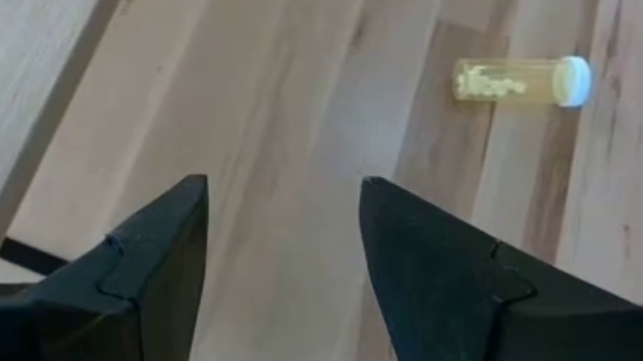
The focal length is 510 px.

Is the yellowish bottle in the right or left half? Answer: right
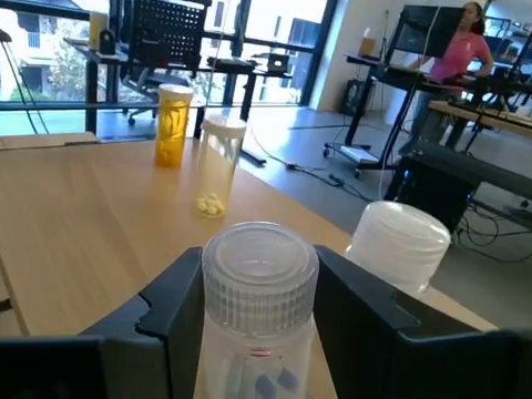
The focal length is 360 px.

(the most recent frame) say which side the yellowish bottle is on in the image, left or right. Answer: left
